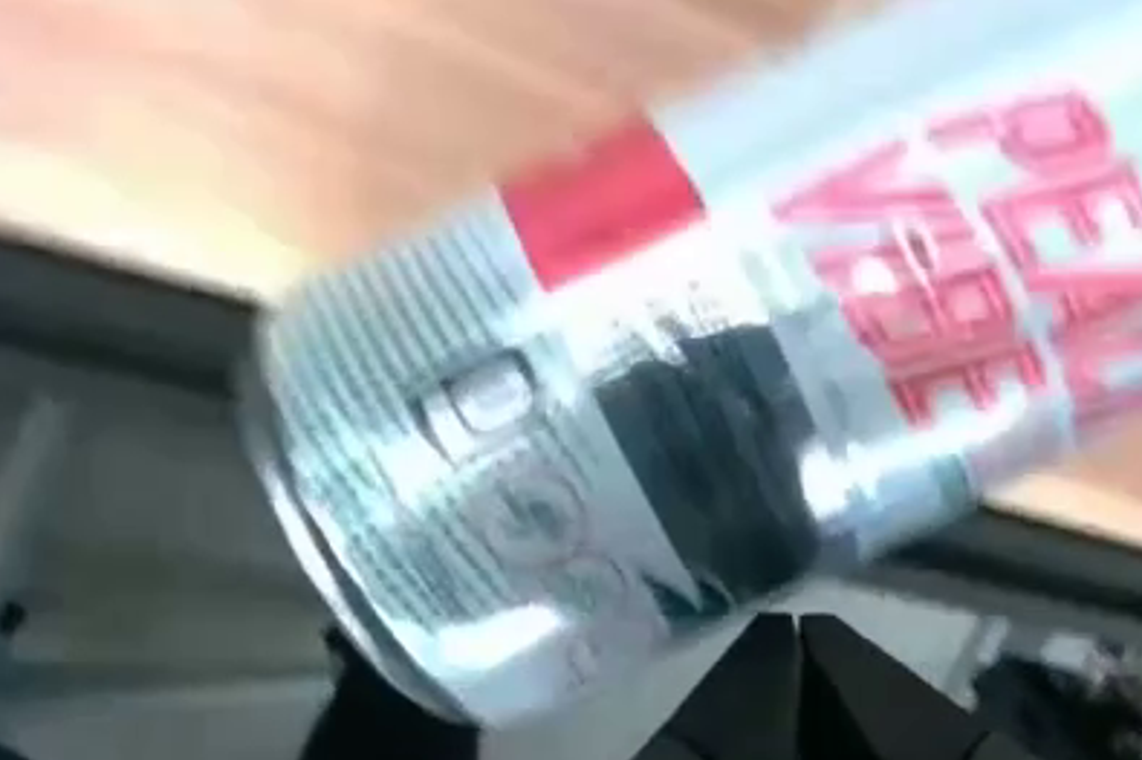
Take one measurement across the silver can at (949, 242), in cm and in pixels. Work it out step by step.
Actual span ≈ 4.8 cm
Edges: (850, 28), (1049, 455)
Span in pixels = √((1049 − 850)² + (455 − 28)²) = 471 px
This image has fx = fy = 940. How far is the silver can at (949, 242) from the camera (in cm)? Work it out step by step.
Depth = focal length × actual span ÷ span in pixels = 940 × 4.8 ÷ 471 = 9.6 cm
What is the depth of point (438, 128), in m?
0.13
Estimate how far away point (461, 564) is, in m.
0.09
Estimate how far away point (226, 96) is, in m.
0.12
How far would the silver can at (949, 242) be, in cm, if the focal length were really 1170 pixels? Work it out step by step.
Depth = focal length × actual span ÷ span in pixels = 1170 × 4.8 ÷ 471 = 11.9 cm
